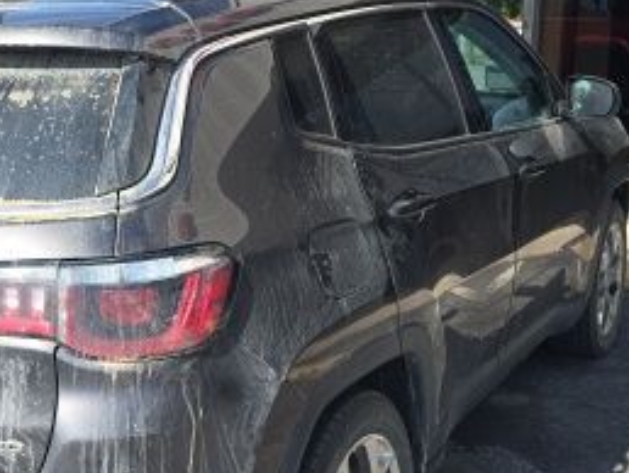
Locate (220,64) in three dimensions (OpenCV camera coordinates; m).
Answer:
(-0.21, -0.39, 2.56)

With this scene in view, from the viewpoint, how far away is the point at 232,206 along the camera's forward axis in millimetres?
2401

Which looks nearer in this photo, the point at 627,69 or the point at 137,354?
the point at 137,354

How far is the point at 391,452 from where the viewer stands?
300 centimetres

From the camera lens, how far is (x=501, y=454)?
4394 millimetres

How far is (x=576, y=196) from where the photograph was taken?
4.62 metres

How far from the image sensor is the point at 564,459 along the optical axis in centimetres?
437

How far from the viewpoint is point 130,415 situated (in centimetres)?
218

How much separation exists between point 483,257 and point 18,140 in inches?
67.5

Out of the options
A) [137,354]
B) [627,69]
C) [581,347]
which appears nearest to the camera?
[137,354]

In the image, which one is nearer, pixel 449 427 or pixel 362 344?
pixel 362 344

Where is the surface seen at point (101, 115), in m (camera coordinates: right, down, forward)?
(-0.45, -0.25, 2.36)

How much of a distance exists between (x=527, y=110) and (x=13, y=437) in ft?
8.89

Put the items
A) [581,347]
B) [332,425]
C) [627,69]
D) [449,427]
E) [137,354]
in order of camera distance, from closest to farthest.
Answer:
[137,354]
[332,425]
[449,427]
[581,347]
[627,69]

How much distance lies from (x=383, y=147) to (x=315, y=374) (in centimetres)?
80

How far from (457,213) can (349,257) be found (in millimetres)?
722

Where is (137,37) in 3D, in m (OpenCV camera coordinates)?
(-0.38, -0.43, 2.43)

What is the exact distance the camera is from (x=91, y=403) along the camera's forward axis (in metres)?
2.18

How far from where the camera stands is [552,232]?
432 centimetres

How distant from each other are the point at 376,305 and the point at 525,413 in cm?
221

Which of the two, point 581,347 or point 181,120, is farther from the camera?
point 581,347

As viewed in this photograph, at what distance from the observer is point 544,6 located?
34.5 feet

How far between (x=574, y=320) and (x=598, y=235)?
41 cm
